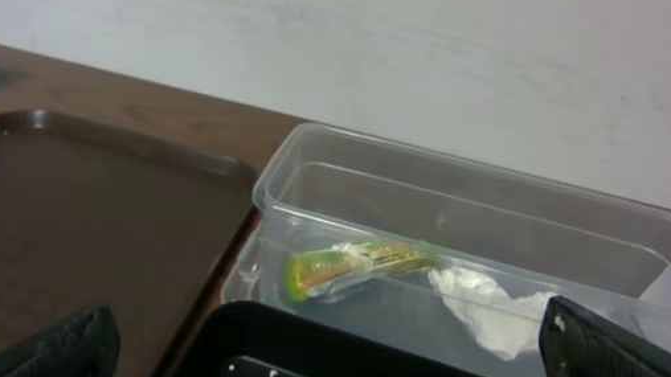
Question: what depth is the spot at pixel x=73, y=113 at
Answer in centimetres.
Answer: ~50.0 cm

Question: Are the camera and the spot at pixel x=417, y=330 more than 16 cm apart?
Answer: Yep

Question: Based on this photo, what's the distance between the spot at pixel x=627, y=181 and the spot at pixel x=462, y=89 in centimetres?
Answer: ~26.1 cm

Question: What's the camera depth reading for the spot at pixel x=462, y=89 in centimetres?
Answer: ~56.6 cm

Question: What depth would a depth sensor at the camera report for the spot at pixel x=82, y=115 in centimetres?
Answer: ~49.8 cm

Question: Camera-to-spot at pixel x=343, y=156 range in centimetres?
Answer: ~35.7 cm

